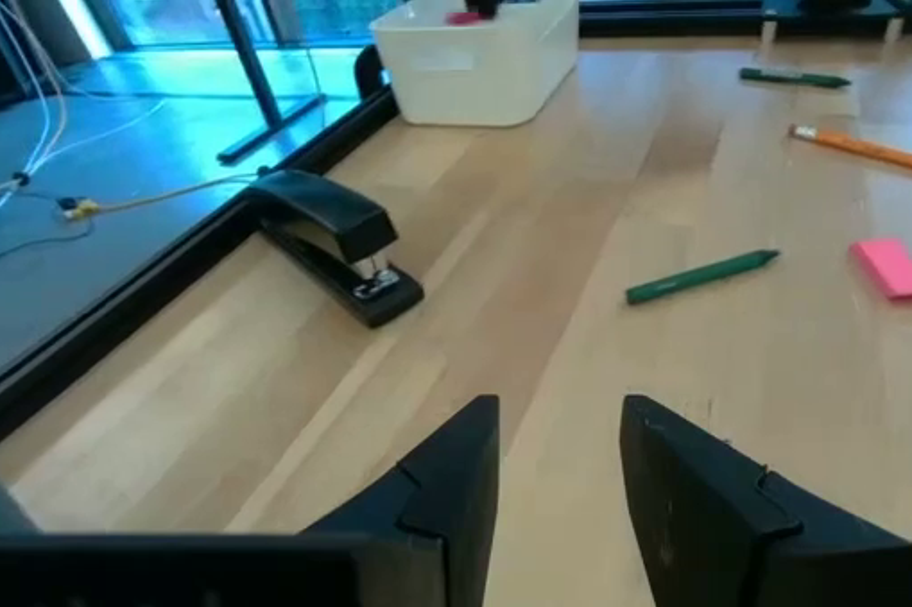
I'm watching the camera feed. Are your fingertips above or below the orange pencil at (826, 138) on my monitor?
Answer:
Below
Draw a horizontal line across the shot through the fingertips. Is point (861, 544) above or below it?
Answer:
Below
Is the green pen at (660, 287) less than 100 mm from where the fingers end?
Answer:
No
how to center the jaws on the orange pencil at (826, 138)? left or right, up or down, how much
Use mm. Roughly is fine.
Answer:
206 to the right / 42 up
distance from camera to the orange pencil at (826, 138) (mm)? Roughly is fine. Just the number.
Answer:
399
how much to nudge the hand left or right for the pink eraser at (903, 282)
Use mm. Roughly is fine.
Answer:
179 to the right
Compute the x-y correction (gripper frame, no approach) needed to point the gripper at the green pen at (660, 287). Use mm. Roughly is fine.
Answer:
65 to the right / 27 down
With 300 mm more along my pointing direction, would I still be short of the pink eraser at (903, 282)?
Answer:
No
